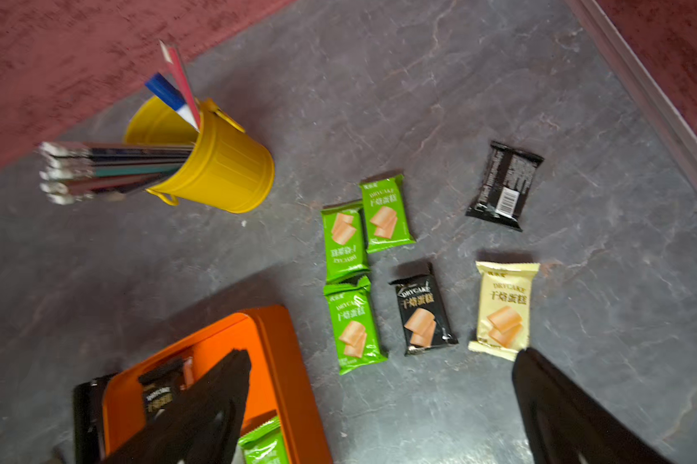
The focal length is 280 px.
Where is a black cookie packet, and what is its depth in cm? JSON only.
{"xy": [498, 202], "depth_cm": 28.0}
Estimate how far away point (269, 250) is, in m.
0.345
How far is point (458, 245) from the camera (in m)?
0.295
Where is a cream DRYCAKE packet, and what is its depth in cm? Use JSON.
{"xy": [501, 336], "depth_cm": 25.5}
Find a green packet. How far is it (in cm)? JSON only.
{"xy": [353, 326], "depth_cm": 28.8}
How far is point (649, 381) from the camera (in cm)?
23.6
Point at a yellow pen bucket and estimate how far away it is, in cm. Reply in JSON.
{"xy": [224, 177], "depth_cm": 29.5}
